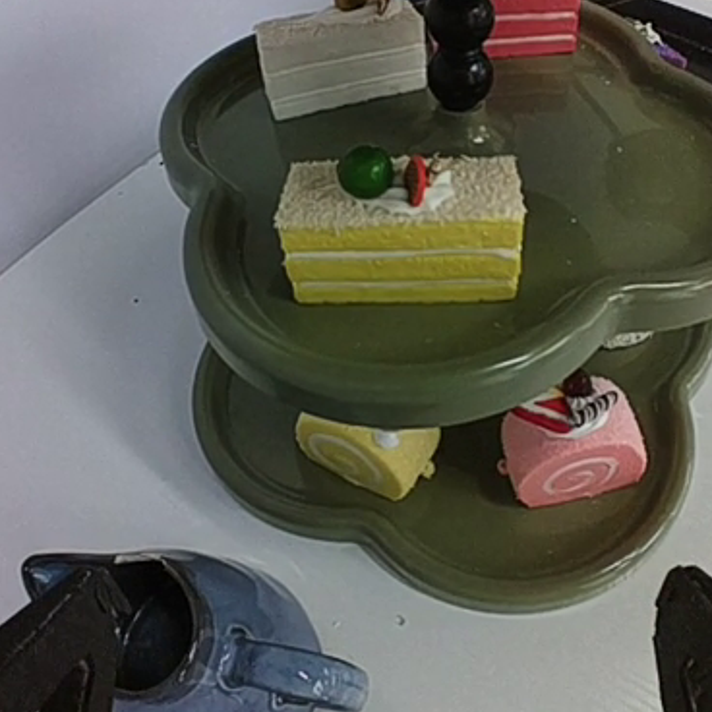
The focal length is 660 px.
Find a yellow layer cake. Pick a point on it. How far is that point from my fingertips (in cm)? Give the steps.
Where the fingertips would meet: pixel (389, 616), depth ≈ 9.3 cm
Yellow layer cake: pixel (401, 231), depth ≈ 17.1 cm
Ahead = object depth − fingertip depth = 17.1 − 9.3 = 7.8 cm
Right of the fingertips ≈ 0.3 cm
Down from the fingertips ≈ -6.4 cm
Total distance = √(ahead² + right² + down²) = √(7.8² + 0.3² + (-6.4)²) = 10.1 cm
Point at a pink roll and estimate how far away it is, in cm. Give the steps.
Location: (575, 440)
Edges: (509, 477), (634, 414)
Size in pixels = √((634 − 509)² + (477 − 414)²) = 140 px
Physical size ≈ 5.7 cm
Depth = focal length × physical size ÷ size in pixels = 660 × 5.7 ÷ 140 = 26.9 cm
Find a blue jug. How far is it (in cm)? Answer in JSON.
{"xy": [207, 652], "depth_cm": 17.8}
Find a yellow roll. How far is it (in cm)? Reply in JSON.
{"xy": [368, 453], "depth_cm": 26.2}
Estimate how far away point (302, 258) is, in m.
0.182
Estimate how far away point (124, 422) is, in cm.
33.5
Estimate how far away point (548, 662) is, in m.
0.232
